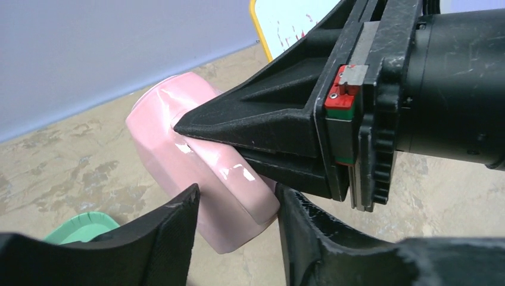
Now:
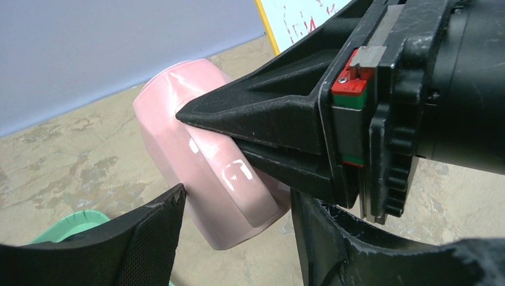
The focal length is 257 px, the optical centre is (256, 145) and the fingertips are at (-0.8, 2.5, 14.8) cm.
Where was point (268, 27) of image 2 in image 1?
[261, 36]
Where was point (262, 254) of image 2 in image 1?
[259, 250]
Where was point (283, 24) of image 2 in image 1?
[277, 38]
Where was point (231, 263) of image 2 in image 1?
[231, 258]
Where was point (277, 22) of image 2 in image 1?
[270, 35]
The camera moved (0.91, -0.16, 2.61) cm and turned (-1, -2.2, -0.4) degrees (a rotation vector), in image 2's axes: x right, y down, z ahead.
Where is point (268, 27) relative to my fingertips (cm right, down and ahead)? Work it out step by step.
Same point in image 1: (261, 36)
Lens distortion: small
Corrected for the turn = (261, 36) rotated by (1, 2.2, 0.4) degrees = (272, 31)
Shift in x = 272 - 268 = 4 px, too small to triangulate
Depth by eye ~ 30.7 cm
Right of the camera = (x - centre x) * depth / focal length = (268 - 256) * 30.7 / 257 = 1.4 cm
Down from the camera = (y - centre y) * depth / focal length = (27 - 145) * 30.7 / 257 = -14.1 cm
Offset = (right, down, depth) - fingertips = (1.4, -14.1, 30.7) - (-0.8, 2.5, 14.8) = (2.2, -16.6, 15.9) cm
Between the fingers? no
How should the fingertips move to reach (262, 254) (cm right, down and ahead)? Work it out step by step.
Same point in image 1: (259, 250)
Lens distortion: small
Corrected for the turn = (259, 250) rotated by (1, 2.2, 0.4) degrees = (268, 245)
Shift in y = 245 - 254 = -9 px, too small to triangulate
Depth by eye ~ 31.7 cm
Right of the camera ~ 0.7 cm
Down from the camera ~ 13.6 cm
Offset = (right, down, depth) - fingertips = (0.7, 13.6, 31.7) - (-0.8, 2.5, 14.8) = (1.5, 11.1, 16.9) cm
Between the fingers? no
